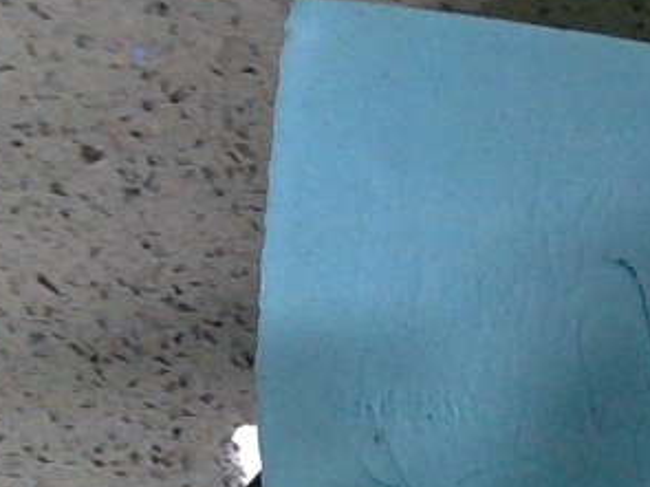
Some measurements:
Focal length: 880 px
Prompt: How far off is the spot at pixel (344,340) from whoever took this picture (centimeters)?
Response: 7.2 centimeters.

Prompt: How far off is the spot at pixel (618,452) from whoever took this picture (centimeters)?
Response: 6.8 centimeters.

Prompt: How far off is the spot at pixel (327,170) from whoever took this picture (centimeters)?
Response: 7.0 centimeters.

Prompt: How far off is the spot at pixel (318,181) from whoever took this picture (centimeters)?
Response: 7.0 centimeters.

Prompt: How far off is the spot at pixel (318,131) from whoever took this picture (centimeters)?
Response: 7.0 centimeters.

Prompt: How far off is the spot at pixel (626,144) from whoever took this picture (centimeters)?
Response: 6.5 centimeters.

